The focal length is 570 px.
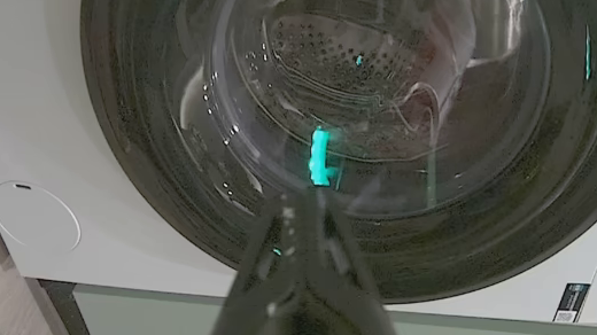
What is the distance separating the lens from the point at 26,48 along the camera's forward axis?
0.526 metres

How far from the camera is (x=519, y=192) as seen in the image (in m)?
0.509

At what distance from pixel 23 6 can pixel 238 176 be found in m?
0.246

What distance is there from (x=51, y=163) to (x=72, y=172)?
0.081 ft

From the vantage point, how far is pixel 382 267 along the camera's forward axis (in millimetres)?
573

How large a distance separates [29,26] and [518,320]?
60.7 centimetres

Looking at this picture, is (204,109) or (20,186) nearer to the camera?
(204,109)

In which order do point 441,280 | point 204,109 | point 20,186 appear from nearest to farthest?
point 204,109 → point 441,280 → point 20,186

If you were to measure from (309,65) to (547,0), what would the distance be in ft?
0.676

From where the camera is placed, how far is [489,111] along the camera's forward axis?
0.495 meters

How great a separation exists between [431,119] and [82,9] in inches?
12.38

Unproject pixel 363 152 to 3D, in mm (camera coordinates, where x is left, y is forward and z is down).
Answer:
(-64, 552, -16)

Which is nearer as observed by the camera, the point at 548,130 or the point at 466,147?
the point at 548,130

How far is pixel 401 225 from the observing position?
1.832 ft

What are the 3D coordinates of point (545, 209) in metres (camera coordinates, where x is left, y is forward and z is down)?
(-0.223, 0.503, 0.038)

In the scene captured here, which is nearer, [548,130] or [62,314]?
[548,130]

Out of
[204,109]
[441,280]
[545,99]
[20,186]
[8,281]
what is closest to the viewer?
[545,99]

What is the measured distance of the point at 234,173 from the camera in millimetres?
546

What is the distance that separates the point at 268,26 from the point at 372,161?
0.166 meters

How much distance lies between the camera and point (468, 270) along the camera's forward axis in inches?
21.74

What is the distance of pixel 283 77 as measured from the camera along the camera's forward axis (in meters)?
0.522

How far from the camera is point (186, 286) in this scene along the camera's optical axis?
2.281ft

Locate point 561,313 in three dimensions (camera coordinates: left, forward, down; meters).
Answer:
(-0.289, 0.615, 0.160)
